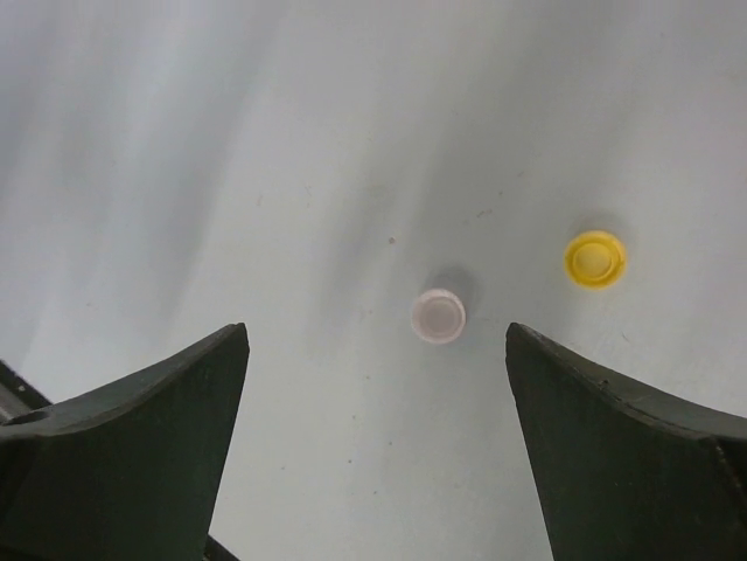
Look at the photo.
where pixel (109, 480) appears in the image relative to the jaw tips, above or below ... below
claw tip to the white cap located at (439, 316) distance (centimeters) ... 13
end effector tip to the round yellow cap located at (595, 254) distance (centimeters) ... 15
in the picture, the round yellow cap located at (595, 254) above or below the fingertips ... above
